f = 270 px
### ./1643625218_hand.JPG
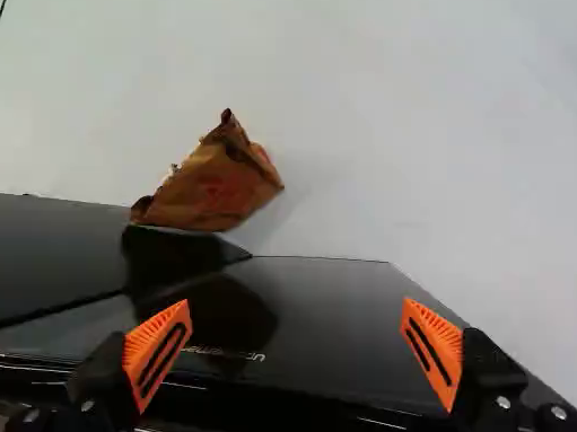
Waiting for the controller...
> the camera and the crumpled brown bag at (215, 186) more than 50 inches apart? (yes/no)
no
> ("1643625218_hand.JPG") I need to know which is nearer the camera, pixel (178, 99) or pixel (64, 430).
Pixel (64, 430) is closer.
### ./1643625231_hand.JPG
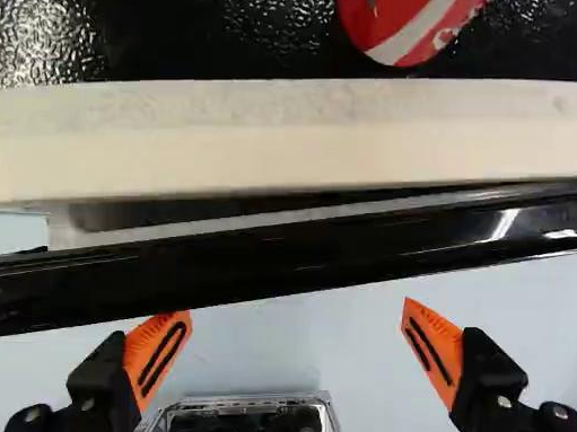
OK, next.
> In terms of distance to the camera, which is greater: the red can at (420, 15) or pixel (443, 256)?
Pixel (443, 256) is deeper.
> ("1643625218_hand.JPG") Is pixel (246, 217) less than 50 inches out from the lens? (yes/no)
yes
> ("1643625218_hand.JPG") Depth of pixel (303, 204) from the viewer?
Looks like 37.7 inches.
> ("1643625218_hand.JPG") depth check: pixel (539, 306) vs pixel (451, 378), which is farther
The more distant is pixel (539, 306).
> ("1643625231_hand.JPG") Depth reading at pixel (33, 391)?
It's 33.6 inches away.
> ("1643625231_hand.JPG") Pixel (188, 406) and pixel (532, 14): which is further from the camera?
Pixel (188, 406) is the more distant one.
